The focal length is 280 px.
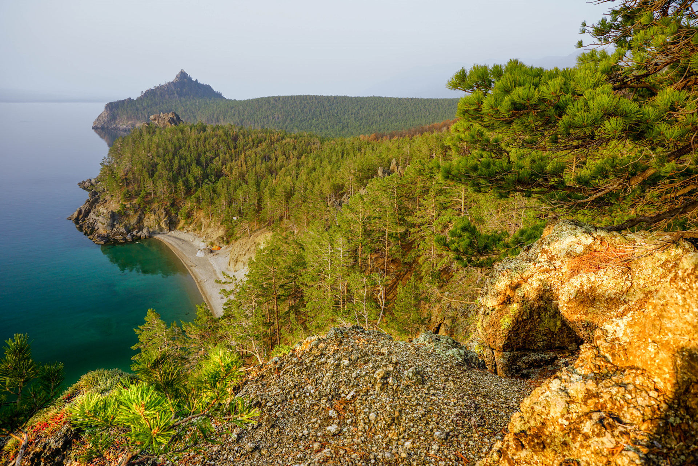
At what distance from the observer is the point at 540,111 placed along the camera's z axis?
14.1 ft

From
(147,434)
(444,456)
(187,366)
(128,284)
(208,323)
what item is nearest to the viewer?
(147,434)

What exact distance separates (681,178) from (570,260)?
207 centimetres

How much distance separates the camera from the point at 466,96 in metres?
4.77

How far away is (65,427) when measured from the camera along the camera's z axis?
605 centimetres

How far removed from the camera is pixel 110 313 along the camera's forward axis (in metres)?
37.7

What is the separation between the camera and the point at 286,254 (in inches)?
1038

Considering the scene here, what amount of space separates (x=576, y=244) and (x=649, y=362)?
2.34 meters

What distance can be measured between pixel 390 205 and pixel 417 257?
21.4 feet

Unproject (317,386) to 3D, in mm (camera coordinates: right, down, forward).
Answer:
(-600, 2929, 5367)

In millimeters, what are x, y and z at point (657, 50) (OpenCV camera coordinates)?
(4603, -2723, 4195)

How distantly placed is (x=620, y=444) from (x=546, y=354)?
11.5 ft

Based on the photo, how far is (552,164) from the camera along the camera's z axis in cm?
504

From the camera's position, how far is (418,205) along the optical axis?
108 feet

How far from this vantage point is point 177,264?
52.8m

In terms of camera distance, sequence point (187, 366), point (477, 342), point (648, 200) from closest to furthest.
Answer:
point (648, 200) < point (477, 342) < point (187, 366)

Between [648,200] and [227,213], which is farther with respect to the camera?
[227,213]

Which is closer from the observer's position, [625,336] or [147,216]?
[625,336]

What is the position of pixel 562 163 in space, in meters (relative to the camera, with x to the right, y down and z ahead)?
(3.87, -1.26, 5.09)

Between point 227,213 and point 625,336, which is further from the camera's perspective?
point 227,213

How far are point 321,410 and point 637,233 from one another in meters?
5.67

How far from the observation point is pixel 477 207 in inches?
621

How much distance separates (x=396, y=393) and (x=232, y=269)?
159 ft
